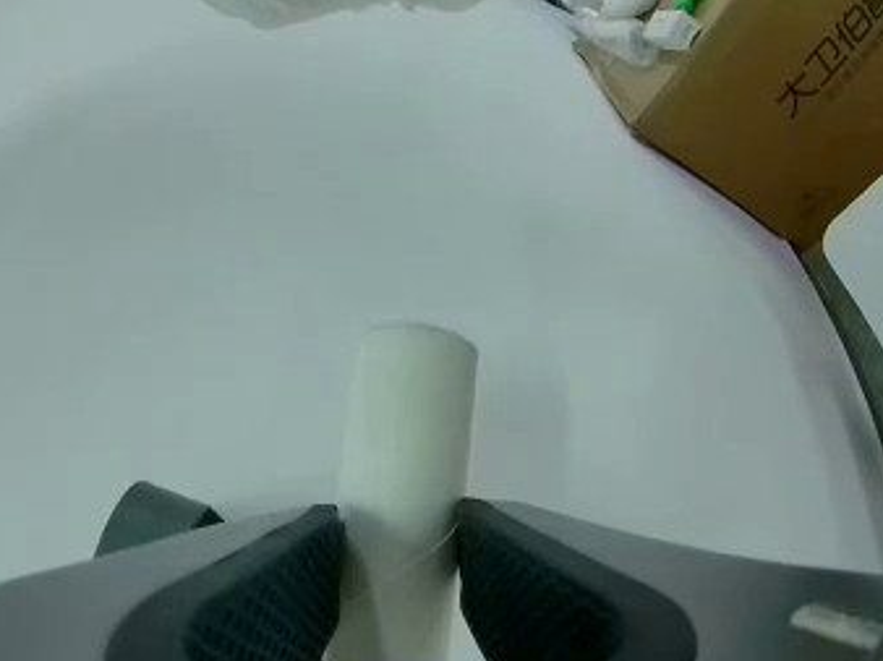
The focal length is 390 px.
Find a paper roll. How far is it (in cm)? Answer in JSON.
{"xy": [416, 377], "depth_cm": 9.7}
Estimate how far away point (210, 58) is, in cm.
36.5
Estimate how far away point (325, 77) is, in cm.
40.1
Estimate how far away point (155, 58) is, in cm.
34.2
